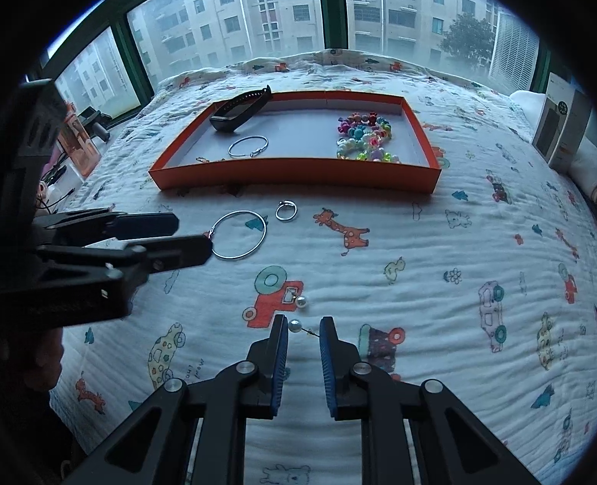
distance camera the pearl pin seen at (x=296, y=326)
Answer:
~5.3 inches
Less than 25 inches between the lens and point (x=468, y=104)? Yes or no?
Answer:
yes
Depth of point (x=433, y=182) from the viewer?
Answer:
~7.1 inches
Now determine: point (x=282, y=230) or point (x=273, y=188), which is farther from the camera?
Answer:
point (x=273, y=188)
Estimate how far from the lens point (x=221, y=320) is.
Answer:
~5.7 inches
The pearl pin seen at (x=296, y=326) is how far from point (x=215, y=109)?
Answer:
~14.3 inches
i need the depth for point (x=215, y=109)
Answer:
~13.1 inches
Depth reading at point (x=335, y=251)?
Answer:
~6.6 inches
